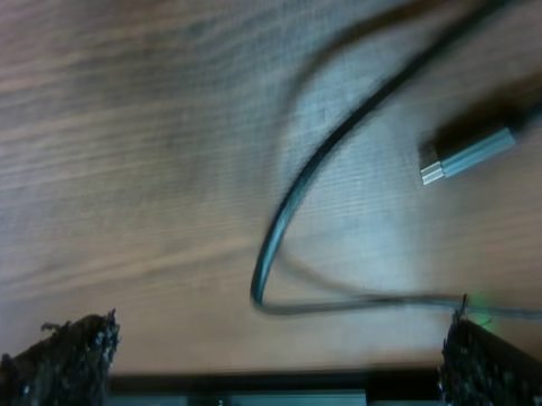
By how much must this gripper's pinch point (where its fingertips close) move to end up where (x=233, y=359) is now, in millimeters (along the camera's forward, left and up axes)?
(211, 34, -95)

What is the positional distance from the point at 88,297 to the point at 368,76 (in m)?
0.212

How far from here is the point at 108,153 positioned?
0.424 ft

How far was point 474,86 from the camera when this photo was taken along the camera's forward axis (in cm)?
9.6

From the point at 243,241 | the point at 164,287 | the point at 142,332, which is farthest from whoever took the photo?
the point at 142,332

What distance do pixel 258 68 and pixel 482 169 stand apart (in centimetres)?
8.1

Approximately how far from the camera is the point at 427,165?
0.120m

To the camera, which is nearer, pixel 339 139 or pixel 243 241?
pixel 339 139

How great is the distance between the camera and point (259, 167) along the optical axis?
12.8cm

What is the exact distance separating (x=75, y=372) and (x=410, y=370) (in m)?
0.271

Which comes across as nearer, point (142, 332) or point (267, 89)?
point (267, 89)

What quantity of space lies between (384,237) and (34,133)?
0.136m

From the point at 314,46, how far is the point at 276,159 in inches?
1.64

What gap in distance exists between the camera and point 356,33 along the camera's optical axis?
8.8 centimetres

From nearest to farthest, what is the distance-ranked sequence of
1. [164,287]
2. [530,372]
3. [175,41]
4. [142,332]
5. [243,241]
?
[530,372]
[175,41]
[243,241]
[164,287]
[142,332]

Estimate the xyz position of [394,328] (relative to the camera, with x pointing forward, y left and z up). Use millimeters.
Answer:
(228, -78, -79)

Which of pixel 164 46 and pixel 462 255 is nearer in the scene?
pixel 164 46

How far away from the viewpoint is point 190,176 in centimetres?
13.5

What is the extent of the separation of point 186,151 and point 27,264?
0.450 feet

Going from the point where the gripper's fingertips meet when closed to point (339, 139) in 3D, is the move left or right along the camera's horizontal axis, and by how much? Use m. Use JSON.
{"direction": "right", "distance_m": 0.018}

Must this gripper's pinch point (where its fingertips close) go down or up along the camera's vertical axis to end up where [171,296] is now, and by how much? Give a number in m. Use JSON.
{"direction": "down", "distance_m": 0.020}

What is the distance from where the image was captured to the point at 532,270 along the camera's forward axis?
163mm

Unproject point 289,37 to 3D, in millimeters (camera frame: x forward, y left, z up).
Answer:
(91, -5, 41)

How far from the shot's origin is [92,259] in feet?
0.627

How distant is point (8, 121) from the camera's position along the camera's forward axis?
0.399 feet

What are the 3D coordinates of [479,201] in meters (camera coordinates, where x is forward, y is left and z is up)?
(0.131, -0.076, 0.001)

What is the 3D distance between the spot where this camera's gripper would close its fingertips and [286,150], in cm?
5.8
